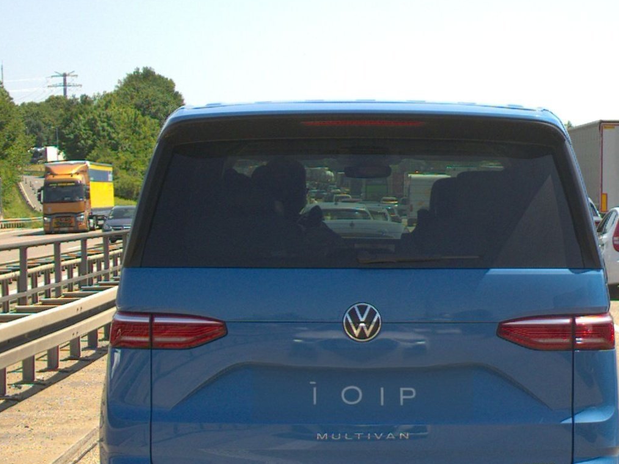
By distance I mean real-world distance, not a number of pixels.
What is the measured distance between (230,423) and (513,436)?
0.96 metres

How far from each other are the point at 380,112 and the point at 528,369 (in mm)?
1227

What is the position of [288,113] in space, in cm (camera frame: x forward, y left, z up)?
(742, 8, 42)

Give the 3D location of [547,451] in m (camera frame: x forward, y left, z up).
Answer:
(7.06, -0.80, -0.74)

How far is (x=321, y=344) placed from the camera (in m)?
7.06

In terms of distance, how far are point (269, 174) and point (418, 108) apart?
0.77 metres

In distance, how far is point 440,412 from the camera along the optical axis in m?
7.05

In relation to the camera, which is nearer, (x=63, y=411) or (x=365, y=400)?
(x=365, y=400)

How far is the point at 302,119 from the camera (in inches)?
286

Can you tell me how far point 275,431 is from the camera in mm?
7039

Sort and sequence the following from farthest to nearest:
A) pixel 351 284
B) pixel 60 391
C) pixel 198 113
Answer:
pixel 60 391, pixel 198 113, pixel 351 284

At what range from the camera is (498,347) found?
7070mm

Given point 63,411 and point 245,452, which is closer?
point 245,452

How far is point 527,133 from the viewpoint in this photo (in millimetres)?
7049

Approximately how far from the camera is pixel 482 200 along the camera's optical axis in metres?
7.18

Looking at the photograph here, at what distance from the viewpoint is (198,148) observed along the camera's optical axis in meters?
7.23

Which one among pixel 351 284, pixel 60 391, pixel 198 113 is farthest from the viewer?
pixel 60 391

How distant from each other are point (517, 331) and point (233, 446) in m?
1.03

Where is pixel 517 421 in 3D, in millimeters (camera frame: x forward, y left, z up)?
(7083, -706, -639)

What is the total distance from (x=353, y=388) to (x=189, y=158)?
957 millimetres

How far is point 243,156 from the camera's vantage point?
23.6 ft

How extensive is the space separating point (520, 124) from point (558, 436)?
1061mm
